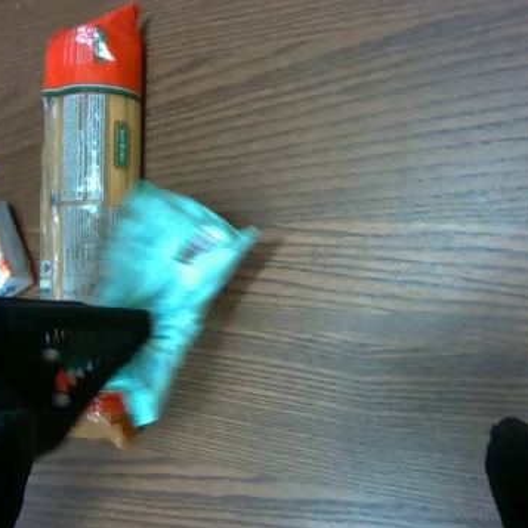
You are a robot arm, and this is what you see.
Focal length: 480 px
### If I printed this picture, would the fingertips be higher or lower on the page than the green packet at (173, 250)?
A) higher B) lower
B) lower

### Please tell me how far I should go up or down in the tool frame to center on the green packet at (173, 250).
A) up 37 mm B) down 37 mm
B) down 37 mm

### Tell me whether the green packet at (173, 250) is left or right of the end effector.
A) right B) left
B) left

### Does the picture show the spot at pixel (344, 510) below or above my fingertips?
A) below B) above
A) below

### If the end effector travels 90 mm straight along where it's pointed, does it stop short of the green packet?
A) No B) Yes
B) Yes

